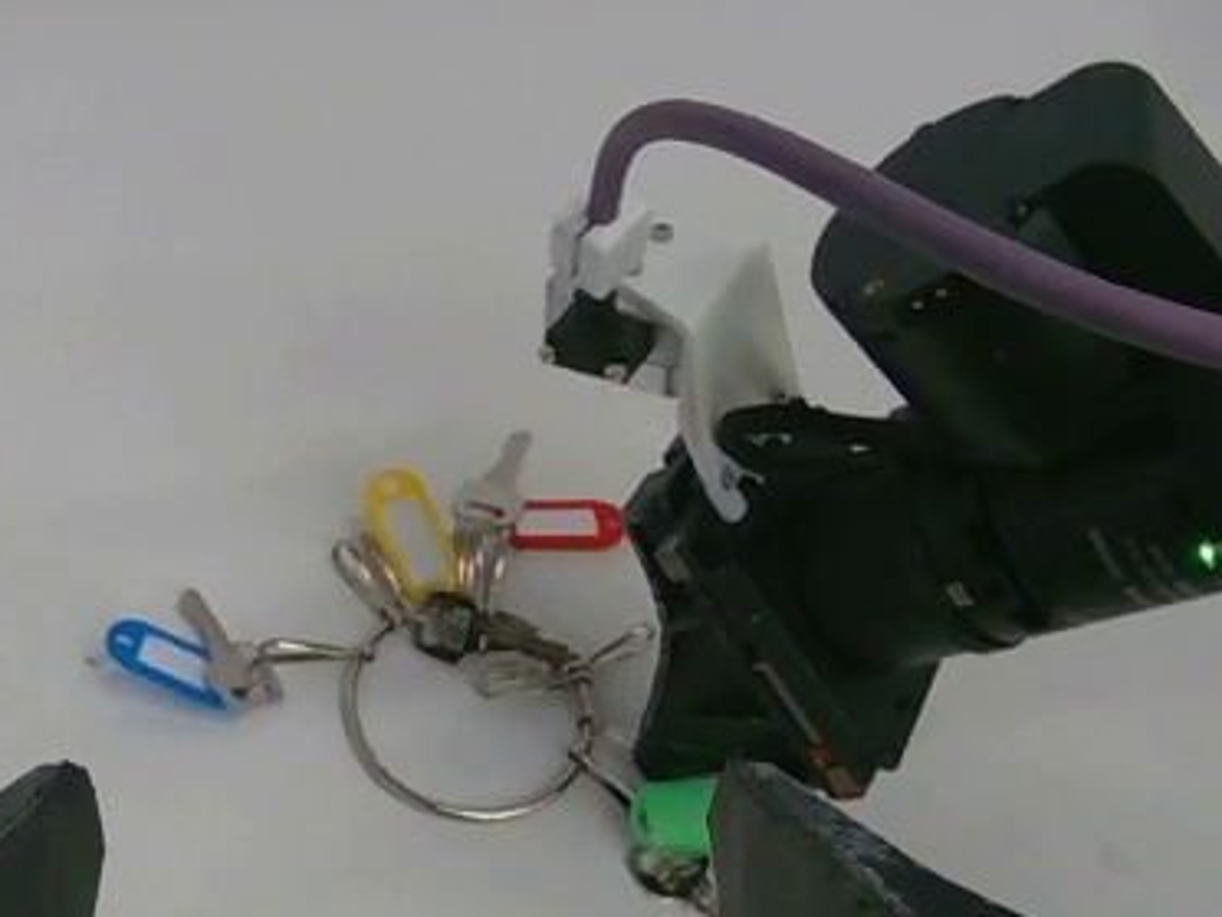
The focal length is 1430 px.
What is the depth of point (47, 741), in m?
0.449
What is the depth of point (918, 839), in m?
0.468
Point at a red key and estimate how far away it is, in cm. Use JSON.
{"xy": [589, 530], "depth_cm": 52.7}
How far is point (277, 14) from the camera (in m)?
0.698
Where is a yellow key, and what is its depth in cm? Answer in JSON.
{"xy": [395, 488], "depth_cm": 52.2}
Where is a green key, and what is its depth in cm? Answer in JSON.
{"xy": [675, 800], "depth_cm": 44.2}
